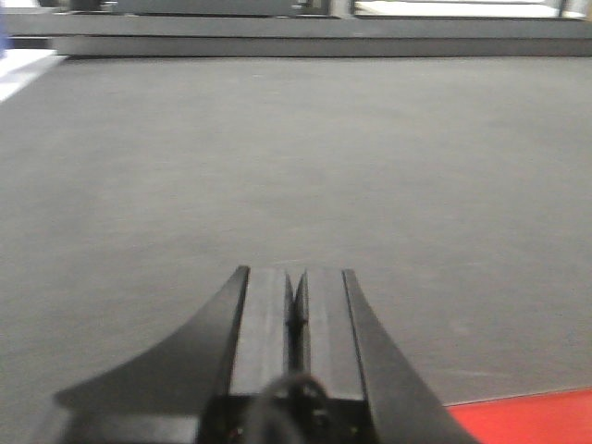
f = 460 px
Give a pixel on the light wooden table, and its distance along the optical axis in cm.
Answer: No light wooden table in view, so I can't say.
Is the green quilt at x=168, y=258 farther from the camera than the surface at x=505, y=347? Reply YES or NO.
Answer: I can't spot any green quilt.
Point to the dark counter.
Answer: x=278, y=166
